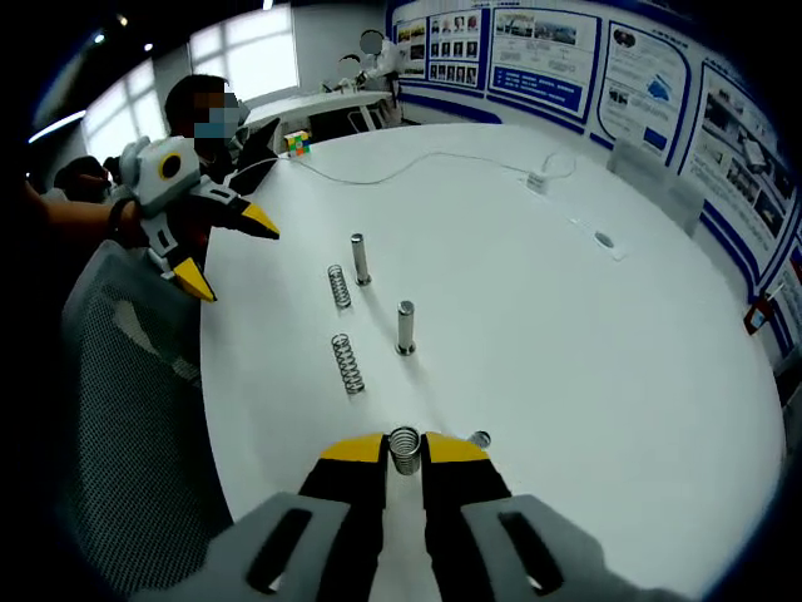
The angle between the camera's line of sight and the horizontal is 51 deg.
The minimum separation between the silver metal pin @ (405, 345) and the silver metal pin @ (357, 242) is 0.081 meters.
